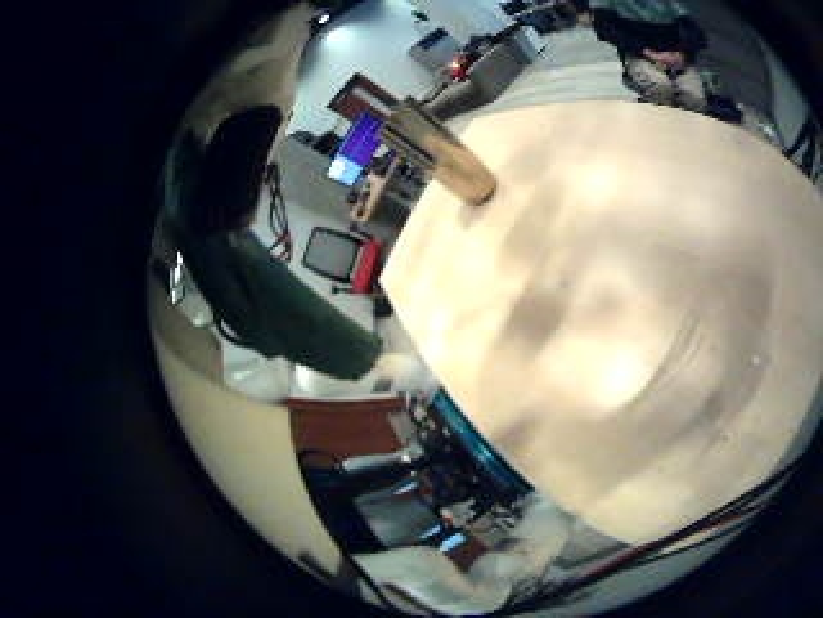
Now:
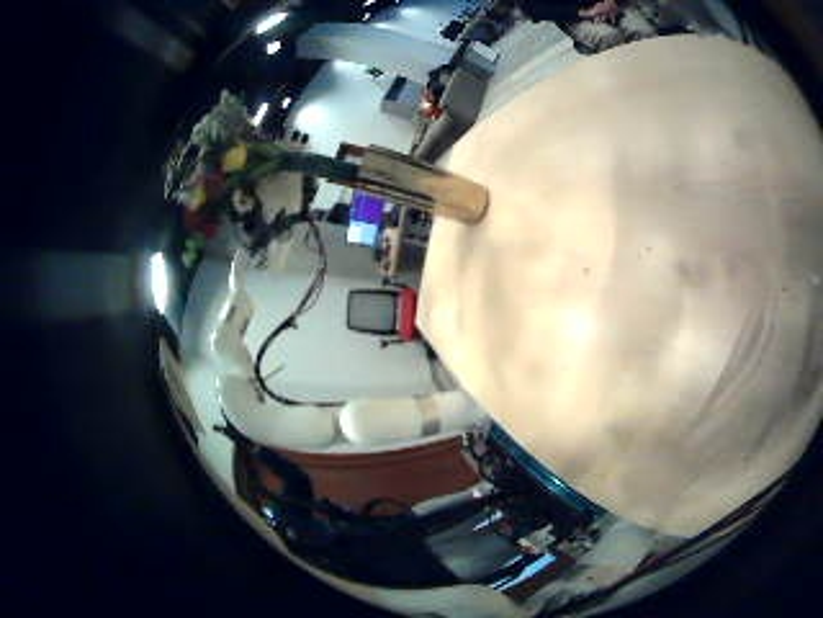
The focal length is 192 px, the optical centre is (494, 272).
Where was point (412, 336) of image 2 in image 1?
[365, 289]
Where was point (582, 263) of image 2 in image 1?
[561, 278]
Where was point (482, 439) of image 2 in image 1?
[424, 404]
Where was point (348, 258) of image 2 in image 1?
[321, 193]
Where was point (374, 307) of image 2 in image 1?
[334, 250]
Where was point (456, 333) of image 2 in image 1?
[424, 301]
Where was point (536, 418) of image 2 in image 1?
[486, 393]
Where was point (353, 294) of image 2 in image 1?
[317, 231]
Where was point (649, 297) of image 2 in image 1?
[606, 319]
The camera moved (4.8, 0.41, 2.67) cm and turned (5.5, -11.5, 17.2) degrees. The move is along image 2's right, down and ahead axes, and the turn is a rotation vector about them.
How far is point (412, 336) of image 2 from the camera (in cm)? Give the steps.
Match in image 1: (365, 289)
Lens distortion: too large to triangulate
Estimated depth ≈ 155.7 cm
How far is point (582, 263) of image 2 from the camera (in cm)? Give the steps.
Match in image 1: (561, 278)
Lens distortion: small
Without the rotation = (561, 278) rotated by (-5.5, 11.5, -17.2) degrees = (609, 269)
Parallax in x = 609 - 582 = 27 px
Pixels from centre = 609 - 494 = 115 px
Depth = (focal length * move right - pixels from centre * move ahead) / parallax = (192 * 4.8 - 115 * 2.67) / 27 = (921.6 - 307.05) / 27 = 614.55 / 27 = 22.8 cm
